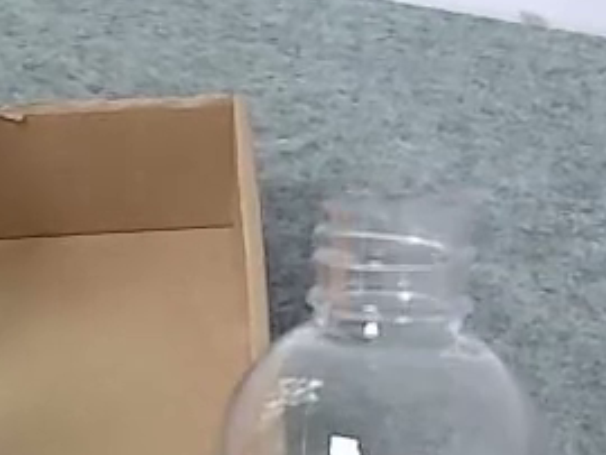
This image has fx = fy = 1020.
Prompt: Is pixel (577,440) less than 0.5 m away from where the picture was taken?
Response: Yep.

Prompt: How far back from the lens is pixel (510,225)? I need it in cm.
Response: Around 27.7 cm.

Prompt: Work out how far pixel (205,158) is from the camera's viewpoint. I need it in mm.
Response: Around 262 mm.

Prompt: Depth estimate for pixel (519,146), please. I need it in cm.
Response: Around 29.9 cm.

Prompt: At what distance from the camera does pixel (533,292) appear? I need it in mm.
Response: Around 260 mm.

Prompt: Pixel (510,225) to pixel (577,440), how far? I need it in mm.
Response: Around 70 mm.

